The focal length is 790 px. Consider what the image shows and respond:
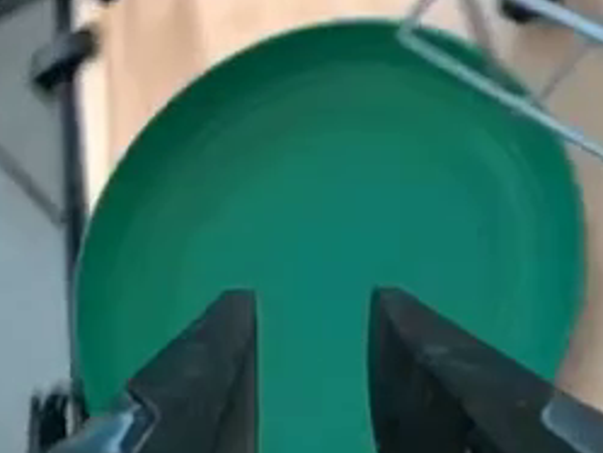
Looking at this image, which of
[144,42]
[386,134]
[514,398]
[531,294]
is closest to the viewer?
[514,398]

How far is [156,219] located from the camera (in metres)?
0.45

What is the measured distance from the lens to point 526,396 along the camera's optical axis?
0.240 ft

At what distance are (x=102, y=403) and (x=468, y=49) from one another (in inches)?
10.38

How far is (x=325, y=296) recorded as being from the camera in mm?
396

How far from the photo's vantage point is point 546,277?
14.02 inches

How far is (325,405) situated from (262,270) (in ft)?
0.26

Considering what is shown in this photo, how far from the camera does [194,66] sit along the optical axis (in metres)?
0.50

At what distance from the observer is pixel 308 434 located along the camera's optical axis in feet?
1.22

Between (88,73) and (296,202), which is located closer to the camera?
(296,202)

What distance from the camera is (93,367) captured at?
1.380 feet

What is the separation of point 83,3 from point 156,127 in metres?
0.18

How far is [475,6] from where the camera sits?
433 millimetres

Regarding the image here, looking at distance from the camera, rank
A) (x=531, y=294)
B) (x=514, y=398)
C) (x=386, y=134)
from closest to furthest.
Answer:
1. (x=514, y=398)
2. (x=531, y=294)
3. (x=386, y=134)

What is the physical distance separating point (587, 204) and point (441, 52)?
0.10 meters

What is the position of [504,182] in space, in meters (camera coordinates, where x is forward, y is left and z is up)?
(0.378, -0.095, 0.021)

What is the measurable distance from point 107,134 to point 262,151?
0.411 feet

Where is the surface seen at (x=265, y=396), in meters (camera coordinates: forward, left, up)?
(0.389, 0.019, -0.083)

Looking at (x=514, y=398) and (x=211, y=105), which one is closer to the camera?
(x=514, y=398)

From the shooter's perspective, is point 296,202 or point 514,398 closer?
point 514,398

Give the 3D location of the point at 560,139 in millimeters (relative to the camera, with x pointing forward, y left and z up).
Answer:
(366, -117, 40)

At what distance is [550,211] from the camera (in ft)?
1.19

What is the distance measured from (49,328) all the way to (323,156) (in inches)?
39.44
